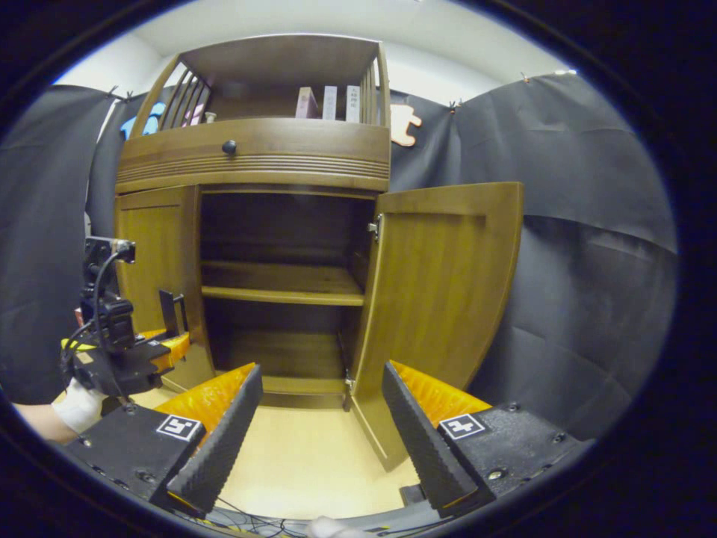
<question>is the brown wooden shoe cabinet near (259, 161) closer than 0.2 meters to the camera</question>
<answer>No</answer>
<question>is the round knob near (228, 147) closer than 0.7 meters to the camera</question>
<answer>Yes</answer>
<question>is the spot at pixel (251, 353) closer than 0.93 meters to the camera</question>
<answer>Yes</answer>
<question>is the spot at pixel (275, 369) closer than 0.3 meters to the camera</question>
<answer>No</answer>
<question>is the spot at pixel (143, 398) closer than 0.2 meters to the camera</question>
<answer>No</answer>
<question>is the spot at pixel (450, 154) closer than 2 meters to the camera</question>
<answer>Yes</answer>
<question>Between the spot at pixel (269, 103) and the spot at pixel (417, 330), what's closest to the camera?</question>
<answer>It looks like the spot at pixel (417, 330) is nearer.</answer>
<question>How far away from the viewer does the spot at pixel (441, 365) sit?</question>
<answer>Close to 0.237 meters.</answer>
